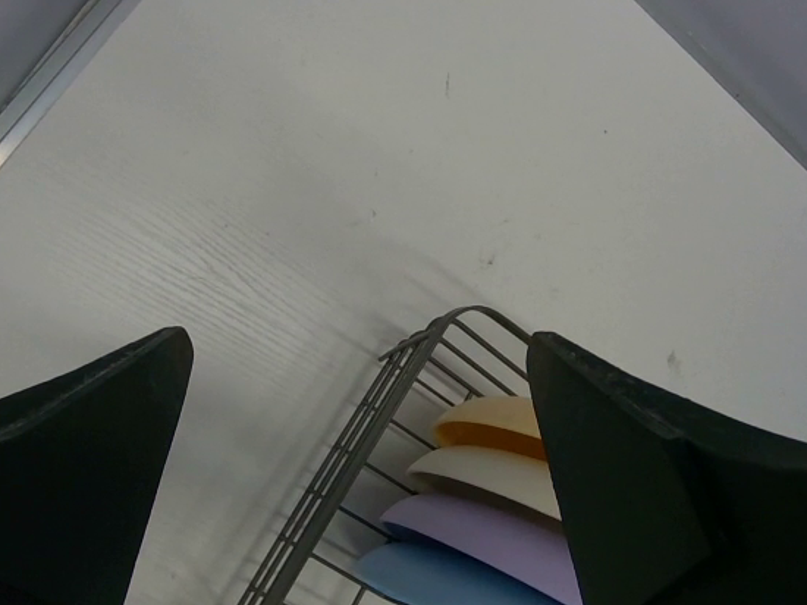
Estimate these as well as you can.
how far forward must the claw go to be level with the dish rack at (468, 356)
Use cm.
Still 12.9 centimetres.
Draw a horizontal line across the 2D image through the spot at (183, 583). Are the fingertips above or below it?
In the 2D image, the fingertips are above the spot at (183, 583).
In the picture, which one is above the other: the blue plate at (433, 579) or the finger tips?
In the picture, the finger tips are above the blue plate at (433, 579).
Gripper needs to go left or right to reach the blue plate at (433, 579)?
Right for the blue plate at (433, 579).
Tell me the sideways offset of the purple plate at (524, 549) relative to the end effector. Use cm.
About 6.3 centimetres right, I think.
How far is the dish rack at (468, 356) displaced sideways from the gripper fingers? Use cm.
My estimate is 6.7 centimetres right.
